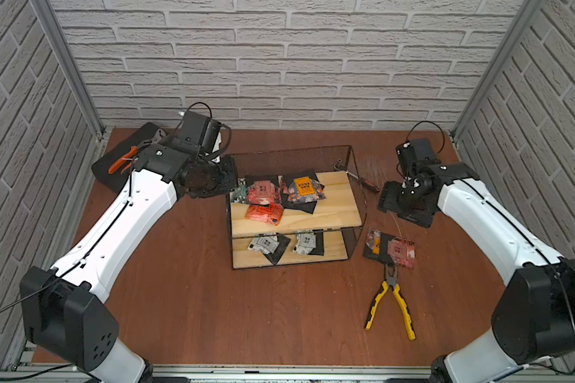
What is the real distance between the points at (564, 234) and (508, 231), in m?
0.472
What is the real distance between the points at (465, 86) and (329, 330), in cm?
81.8
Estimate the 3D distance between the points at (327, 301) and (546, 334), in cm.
48.0
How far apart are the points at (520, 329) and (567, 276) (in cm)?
9.3
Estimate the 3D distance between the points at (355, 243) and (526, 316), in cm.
44.7
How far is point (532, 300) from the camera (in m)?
0.439
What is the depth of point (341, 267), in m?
0.939
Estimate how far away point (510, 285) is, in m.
0.465
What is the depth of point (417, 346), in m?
0.825
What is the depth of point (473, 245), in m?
0.979
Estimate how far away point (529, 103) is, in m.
0.949
